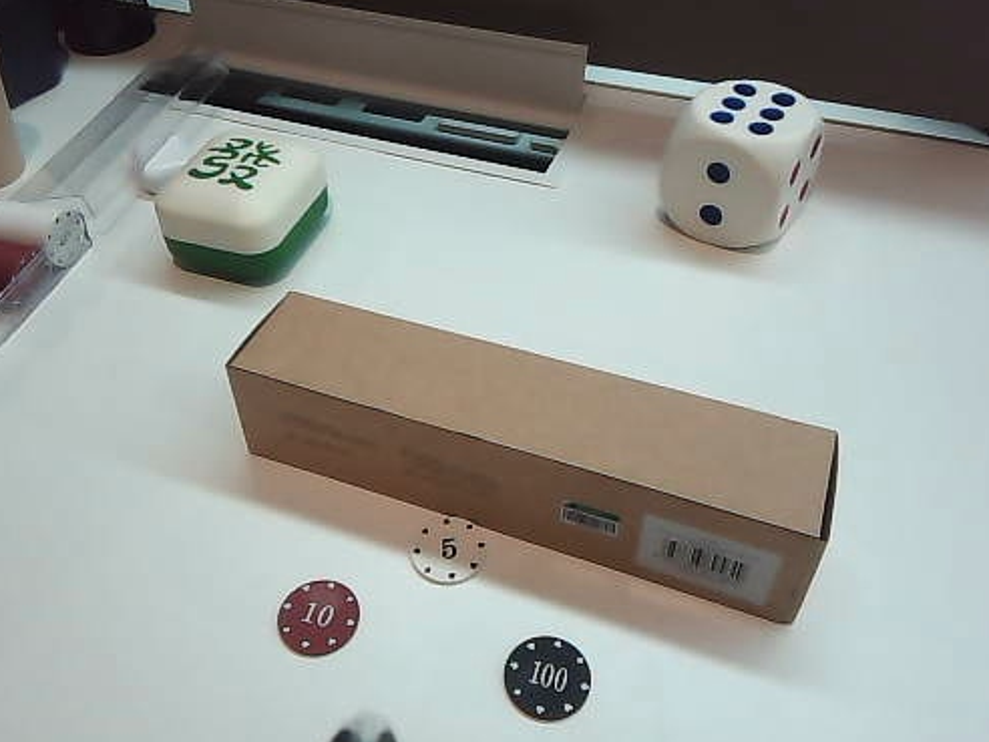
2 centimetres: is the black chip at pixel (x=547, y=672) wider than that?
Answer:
yes
